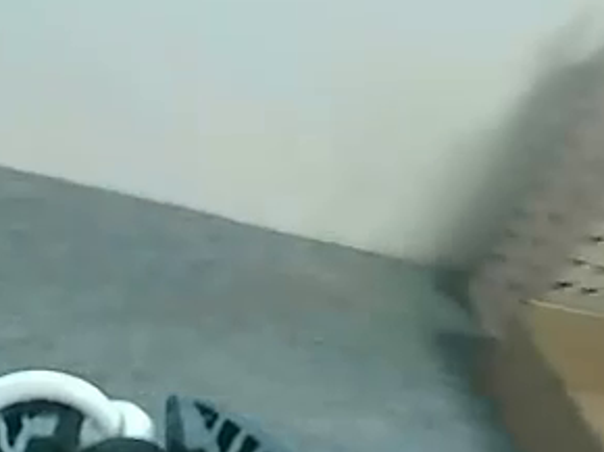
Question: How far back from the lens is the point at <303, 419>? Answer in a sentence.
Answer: The range from the camera to the point at <303, 419> is 0.519 meters.

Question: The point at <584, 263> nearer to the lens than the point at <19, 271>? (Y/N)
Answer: N

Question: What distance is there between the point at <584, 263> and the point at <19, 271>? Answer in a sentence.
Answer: A string stretched from the point at <584, 263> to the point at <19, 271> would measure 0.362 meters.

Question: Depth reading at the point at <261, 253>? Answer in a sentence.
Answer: The depth of the point at <261, 253> is 0.646 meters.

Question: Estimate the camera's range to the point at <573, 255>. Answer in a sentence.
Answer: The depth of the point at <573, 255> is 0.632 meters.

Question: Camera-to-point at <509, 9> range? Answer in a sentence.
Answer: The point at <509, 9> is at a depth of 0.629 meters.

